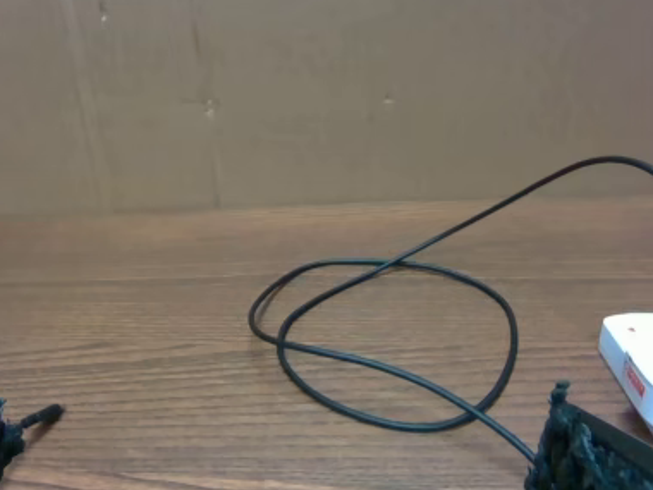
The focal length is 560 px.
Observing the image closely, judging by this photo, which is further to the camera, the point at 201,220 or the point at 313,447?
the point at 201,220

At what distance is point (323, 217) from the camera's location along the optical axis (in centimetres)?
60.9

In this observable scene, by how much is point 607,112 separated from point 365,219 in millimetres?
268

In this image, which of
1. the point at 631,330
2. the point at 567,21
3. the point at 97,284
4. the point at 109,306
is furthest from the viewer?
the point at 567,21

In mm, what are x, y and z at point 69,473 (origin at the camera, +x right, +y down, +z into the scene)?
(-151, 134, 316)

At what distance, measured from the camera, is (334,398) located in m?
0.366

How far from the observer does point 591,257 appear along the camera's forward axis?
19.99 inches

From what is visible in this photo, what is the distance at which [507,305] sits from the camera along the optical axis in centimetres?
44.5

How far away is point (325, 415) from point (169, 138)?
394 mm

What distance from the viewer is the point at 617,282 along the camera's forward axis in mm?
471

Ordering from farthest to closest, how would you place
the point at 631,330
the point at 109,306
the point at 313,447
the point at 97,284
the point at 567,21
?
the point at 567,21, the point at 97,284, the point at 109,306, the point at 631,330, the point at 313,447

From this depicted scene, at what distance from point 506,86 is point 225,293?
0.353 metres

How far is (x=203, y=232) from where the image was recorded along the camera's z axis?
591 mm

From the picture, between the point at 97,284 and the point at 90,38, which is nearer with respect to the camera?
the point at 97,284

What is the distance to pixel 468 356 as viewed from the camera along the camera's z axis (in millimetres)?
397

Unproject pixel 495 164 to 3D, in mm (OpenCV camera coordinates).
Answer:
(180, -87, 618)

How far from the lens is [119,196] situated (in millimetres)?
654

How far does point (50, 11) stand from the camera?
0.565 meters

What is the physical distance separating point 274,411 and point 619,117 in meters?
0.471

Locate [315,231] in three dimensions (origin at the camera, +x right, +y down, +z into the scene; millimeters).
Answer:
(-13, -14, 581)

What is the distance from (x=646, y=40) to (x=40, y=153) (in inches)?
26.02

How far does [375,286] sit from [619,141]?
32.1cm

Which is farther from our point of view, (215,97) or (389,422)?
(215,97)
